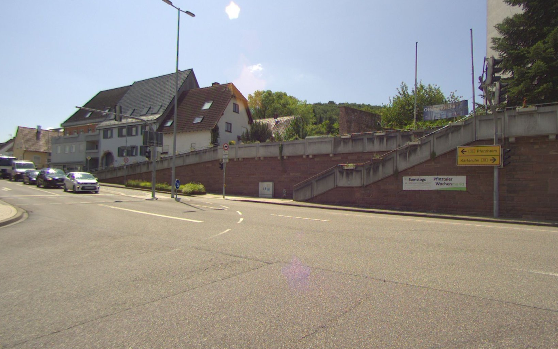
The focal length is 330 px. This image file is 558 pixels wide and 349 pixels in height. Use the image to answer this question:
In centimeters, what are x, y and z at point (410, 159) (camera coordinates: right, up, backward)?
(799, 84, -2010)

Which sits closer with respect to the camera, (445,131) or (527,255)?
(527,255)

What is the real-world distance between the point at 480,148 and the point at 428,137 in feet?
9.63

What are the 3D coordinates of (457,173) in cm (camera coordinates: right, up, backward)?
(989, 4, -1833)

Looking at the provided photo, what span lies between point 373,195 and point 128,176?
106 feet

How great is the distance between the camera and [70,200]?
1732 centimetres

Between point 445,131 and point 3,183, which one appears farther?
point 3,183

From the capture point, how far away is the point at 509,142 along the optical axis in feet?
56.0

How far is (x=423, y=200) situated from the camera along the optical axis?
64.8ft

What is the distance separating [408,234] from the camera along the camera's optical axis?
30.0 feet

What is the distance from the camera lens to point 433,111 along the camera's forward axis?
84.6 ft

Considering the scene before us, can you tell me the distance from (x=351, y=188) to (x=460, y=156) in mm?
7056

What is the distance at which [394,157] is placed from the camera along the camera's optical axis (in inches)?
816

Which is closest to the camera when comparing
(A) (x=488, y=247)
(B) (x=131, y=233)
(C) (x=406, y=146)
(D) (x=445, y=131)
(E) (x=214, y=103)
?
(A) (x=488, y=247)

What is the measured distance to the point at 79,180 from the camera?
24.5m

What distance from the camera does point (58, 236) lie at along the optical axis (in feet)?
26.0

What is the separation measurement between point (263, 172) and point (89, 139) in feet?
128

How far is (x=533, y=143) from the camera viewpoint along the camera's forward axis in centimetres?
1645

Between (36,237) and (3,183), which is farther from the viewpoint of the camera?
(3,183)

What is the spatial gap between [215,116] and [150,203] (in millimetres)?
25330

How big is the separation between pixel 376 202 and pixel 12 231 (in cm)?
1838

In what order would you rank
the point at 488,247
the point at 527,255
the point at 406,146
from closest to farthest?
the point at 527,255 → the point at 488,247 → the point at 406,146

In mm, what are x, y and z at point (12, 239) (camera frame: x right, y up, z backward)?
(-5789, -1356, -7365)
